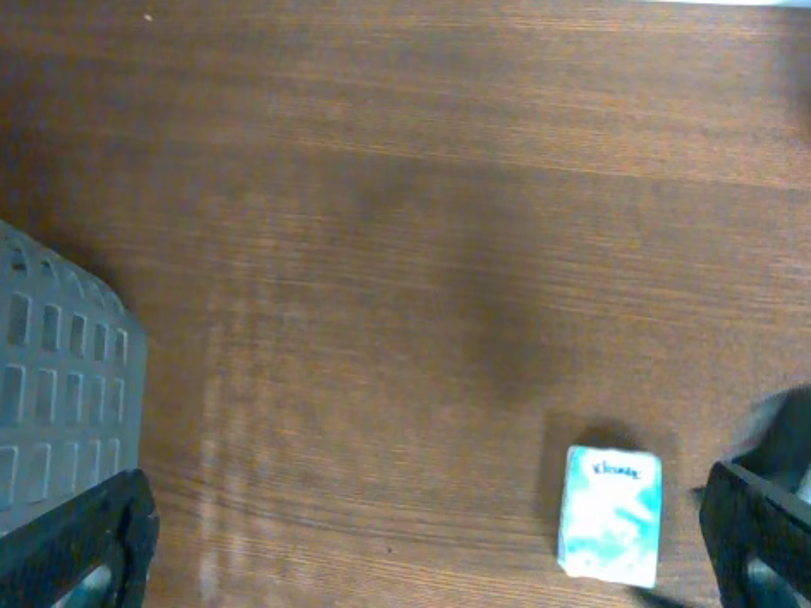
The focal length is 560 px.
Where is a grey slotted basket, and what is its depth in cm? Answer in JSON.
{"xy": [12, 339], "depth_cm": 25.9}
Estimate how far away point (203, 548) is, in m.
0.372
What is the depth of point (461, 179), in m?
0.415
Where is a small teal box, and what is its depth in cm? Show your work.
Position in the image: (609, 538)
Endpoints: (563, 511), (660, 521)
Size in pixels = √((660 - 563)² + (521 - 511)²) = 98 px
Actual size ≈ 5.6 cm
Depth = focal length · actual size / size in pixels = 560 · 5.6 / 98 = 32.0 cm
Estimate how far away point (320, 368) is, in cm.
39.3
